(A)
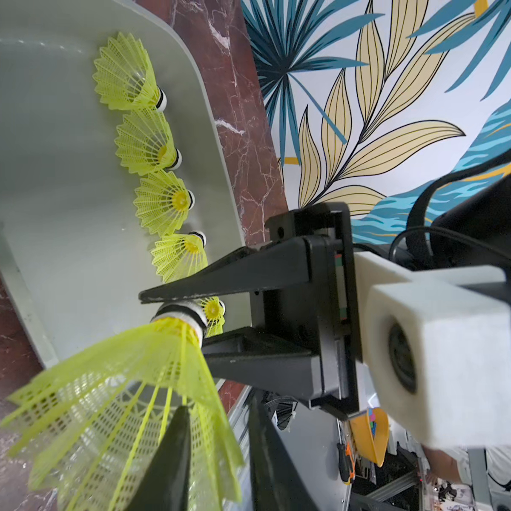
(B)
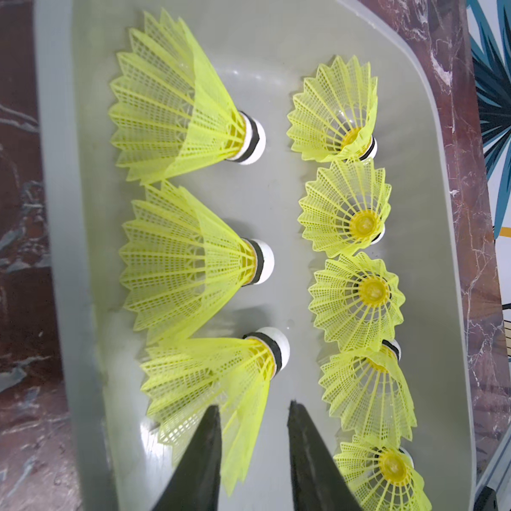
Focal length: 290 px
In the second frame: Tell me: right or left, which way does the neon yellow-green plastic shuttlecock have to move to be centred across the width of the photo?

Left.

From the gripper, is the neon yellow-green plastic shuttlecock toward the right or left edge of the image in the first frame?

Left.

